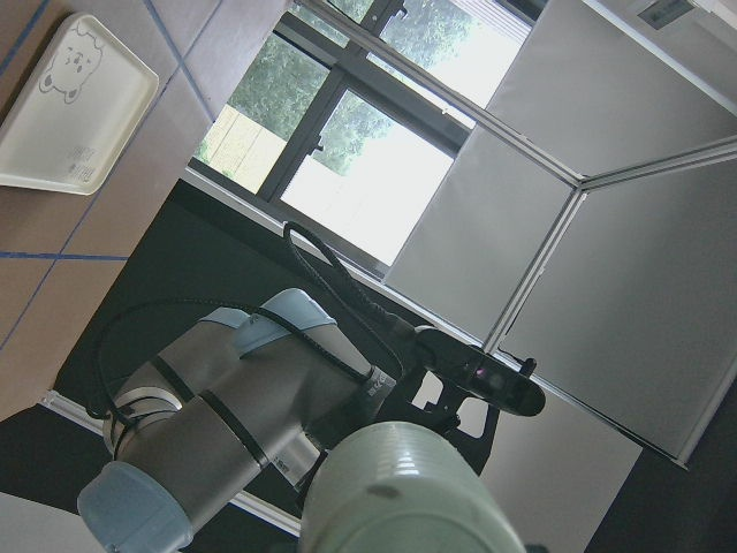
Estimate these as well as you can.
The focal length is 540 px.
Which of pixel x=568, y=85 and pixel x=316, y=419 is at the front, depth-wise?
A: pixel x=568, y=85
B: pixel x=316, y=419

B

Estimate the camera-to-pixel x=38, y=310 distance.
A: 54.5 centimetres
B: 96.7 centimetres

B

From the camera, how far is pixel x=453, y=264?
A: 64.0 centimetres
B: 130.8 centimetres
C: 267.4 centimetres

C

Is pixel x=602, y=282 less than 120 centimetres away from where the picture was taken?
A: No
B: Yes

A

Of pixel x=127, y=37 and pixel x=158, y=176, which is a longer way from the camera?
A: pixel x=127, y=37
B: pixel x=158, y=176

B

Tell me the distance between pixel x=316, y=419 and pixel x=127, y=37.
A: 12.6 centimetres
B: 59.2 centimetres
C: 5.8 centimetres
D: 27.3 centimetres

B

